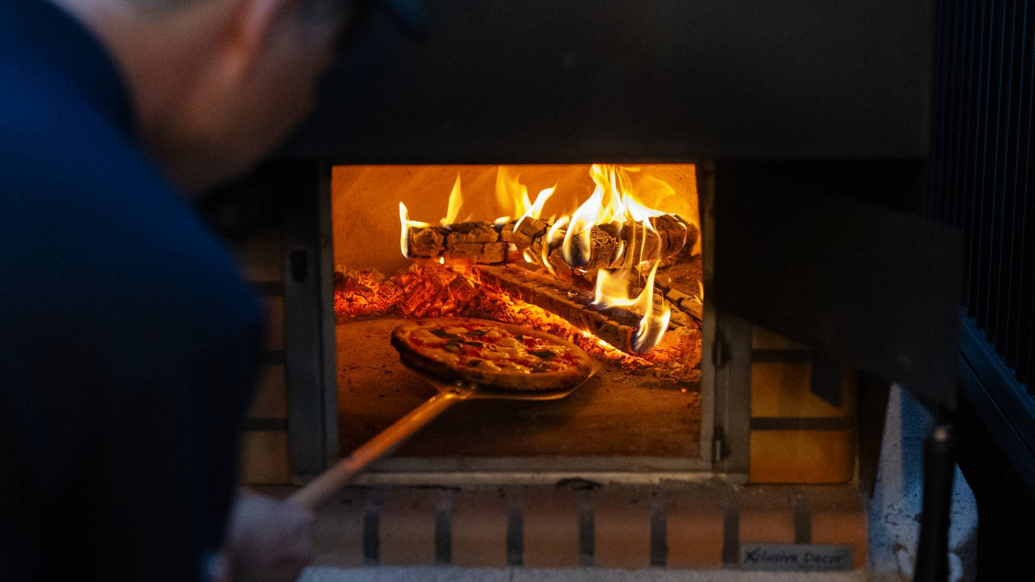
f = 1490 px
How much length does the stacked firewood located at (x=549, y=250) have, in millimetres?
423 mm
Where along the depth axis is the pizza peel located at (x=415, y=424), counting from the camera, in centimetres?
168.0 cm
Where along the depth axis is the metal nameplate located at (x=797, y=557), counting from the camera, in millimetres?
1765 mm
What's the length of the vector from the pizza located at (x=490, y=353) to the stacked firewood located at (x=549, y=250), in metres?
0.254 m
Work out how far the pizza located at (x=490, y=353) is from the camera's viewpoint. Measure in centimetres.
198.0 cm
